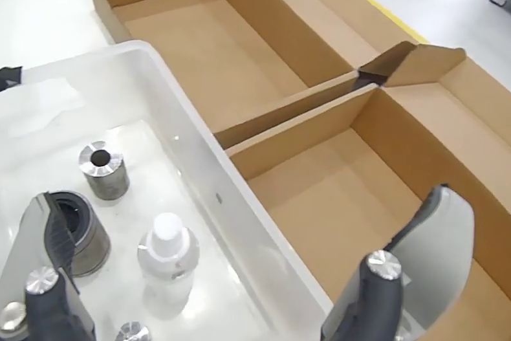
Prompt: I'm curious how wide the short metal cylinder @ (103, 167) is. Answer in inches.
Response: 1.4 inches

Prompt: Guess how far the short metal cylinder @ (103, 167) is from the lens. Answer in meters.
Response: 0.272 meters

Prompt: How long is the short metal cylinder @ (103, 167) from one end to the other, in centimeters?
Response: 5.8 centimeters

